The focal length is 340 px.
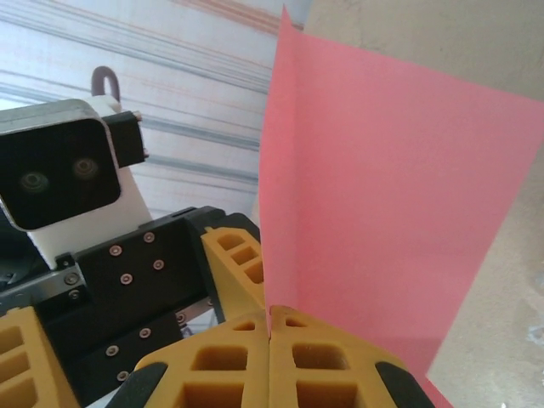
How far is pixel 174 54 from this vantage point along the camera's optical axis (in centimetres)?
57.0

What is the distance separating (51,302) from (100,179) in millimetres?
58

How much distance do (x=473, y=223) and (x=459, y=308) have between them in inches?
2.49

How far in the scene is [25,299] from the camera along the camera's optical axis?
0.424 ft

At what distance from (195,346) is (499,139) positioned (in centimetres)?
24.8

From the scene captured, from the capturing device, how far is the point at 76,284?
0.15 m

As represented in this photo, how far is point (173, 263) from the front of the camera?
0.540 ft

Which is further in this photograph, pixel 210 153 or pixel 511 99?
pixel 210 153

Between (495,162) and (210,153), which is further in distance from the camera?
(210,153)

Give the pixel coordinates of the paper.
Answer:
(374, 187)

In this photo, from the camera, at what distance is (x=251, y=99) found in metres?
0.64

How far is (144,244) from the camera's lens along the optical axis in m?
0.15

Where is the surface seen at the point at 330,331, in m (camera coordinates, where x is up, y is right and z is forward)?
(-0.029, 0.014, 0.076)

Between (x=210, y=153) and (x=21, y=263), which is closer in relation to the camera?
(x=21, y=263)

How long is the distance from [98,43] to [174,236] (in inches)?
20.26

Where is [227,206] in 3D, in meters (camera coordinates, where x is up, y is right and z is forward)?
(-0.011, -0.093, 0.732)

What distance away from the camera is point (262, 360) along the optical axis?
0.06 metres

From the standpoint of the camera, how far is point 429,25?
303 mm
